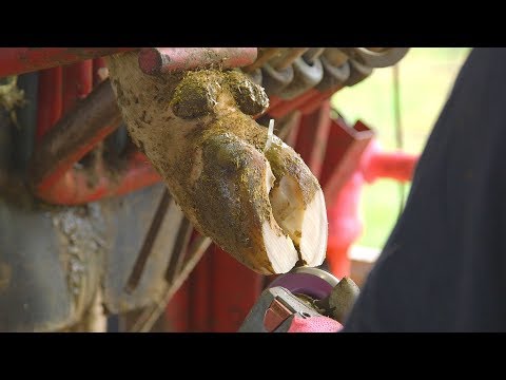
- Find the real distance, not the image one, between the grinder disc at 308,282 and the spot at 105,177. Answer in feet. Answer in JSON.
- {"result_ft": 2.2}
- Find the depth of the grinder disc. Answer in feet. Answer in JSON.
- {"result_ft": 7.5}
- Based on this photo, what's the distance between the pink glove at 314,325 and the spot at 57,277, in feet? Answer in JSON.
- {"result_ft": 3.0}
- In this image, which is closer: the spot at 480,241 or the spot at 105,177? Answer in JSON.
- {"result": "spot at 480,241"}
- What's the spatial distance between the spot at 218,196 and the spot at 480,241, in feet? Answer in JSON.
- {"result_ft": 2.2}
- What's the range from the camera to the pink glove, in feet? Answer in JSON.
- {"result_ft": 6.9}
